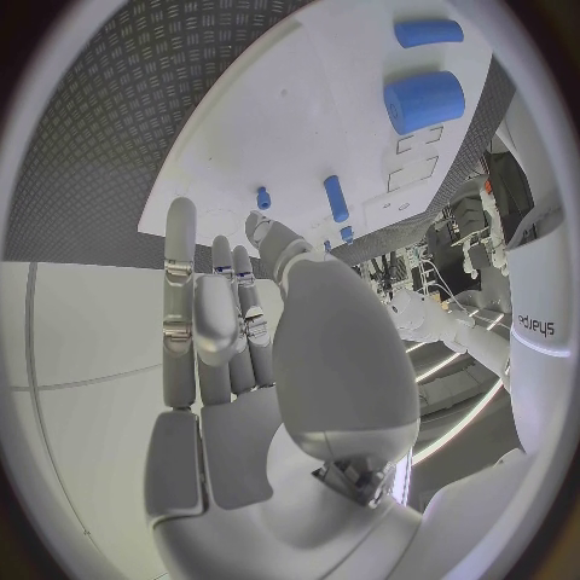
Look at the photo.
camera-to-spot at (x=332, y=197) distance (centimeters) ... 15
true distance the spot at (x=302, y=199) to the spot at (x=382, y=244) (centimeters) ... 43
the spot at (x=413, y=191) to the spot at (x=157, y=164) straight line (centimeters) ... 34
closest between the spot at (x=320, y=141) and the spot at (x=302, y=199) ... spot at (x=320, y=141)
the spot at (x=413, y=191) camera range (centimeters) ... 20
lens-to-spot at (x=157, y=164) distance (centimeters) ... 10
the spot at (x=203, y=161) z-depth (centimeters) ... 11
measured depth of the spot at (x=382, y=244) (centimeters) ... 49
